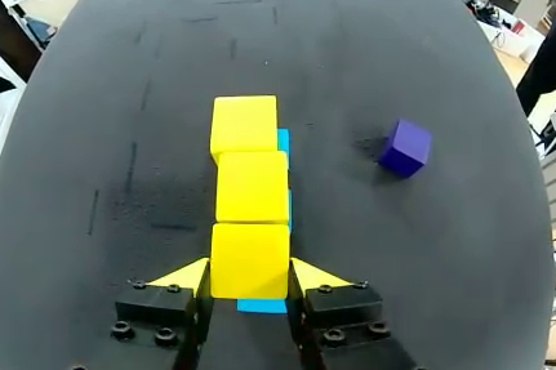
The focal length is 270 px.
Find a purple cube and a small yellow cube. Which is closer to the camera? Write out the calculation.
Purple cube: at (407, 152), depth: about 17.6 cm
Small yellow cube: at (243, 126), depth: about 12.5 cm
Comparison: 12.5 < 17.6
Closer to the camera: small yellow cube
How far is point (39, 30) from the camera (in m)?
0.926
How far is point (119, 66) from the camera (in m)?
0.271
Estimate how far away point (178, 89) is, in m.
0.248
